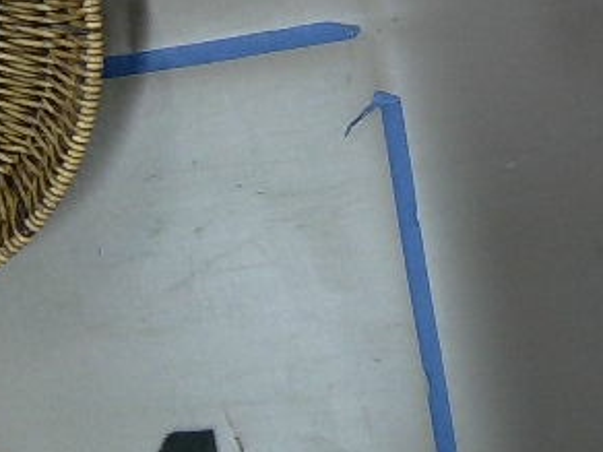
**Question:** Please verify whether the lens is less than 90 centimeters from pixel <521, 281>.
**Answer:** Yes

**Question:** Please verify whether the lens is less than 30 centimeters from pixel <381, 401>.
**Answer:** No

**Question:** Please verify whether the lens is less than 80 centimeters from pixel <407, 327>.
**Answer:** Yes

**Question:** Please verify whether the lens is less than 21 centimeters from pixel <290, 422>.
**Answer:** No

